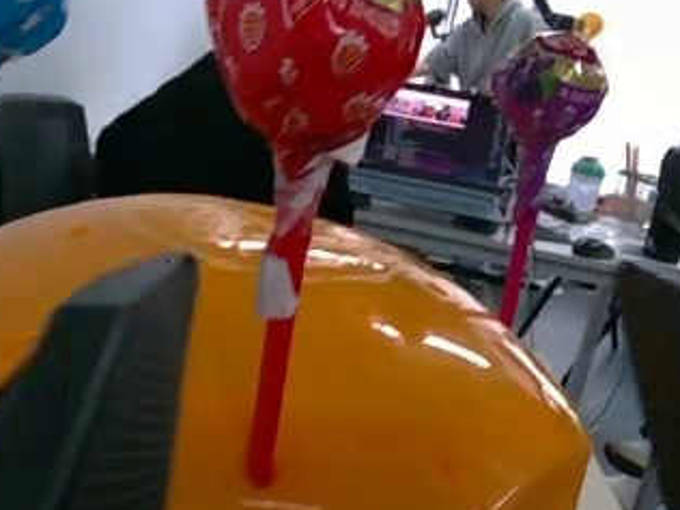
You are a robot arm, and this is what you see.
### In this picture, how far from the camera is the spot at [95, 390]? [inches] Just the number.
2.8

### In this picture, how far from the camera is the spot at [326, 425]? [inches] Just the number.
5.4

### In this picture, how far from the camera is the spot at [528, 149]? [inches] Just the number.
8.5

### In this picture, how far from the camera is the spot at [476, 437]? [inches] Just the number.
5.6

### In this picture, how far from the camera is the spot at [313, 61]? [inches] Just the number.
4.3

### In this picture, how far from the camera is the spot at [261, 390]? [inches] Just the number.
5.2

